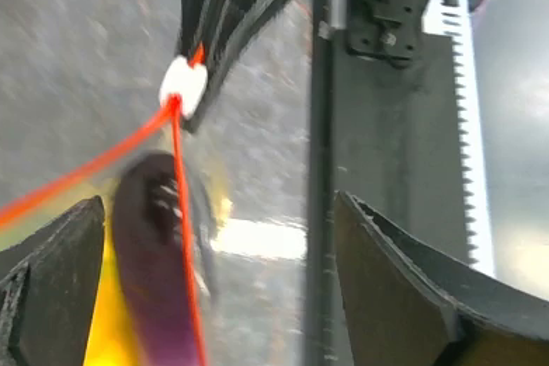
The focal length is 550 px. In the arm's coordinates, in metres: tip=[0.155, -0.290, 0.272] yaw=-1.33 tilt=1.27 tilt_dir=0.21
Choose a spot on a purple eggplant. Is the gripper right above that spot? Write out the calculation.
Purple eggplant: pixel (146, 222)
Going straight down, the gripper lands at: (191, 308)
Gap right in the picture ≈ -0.024 m
Gap up in the picture ≈ 0.016 m
Picture right, in the arm's axes = (cos(yaw), sin(yaw)) = (cos(-1.33), sin(-1.33)) = (0.238, -0.971)
Picture up, in the arm's axes = (-sin(yaw), cos(yaw)) = (0.971, 0.238)
Move = gap right × picture right + gap up × picture up = -0.024 × (0.238, -0.971) + 0.016 × (0.971, 0.238) = (0.010, 0.027) m
Target = tip + move = (0.155, -0.290) + (0.010, 0.027) = (0.165, -0.263) m
Length of the move = √(0.010² + 0.027²) = 0.029 m
Lined up (within 0.02 m)? 0.029 ≥ 0.02, so no
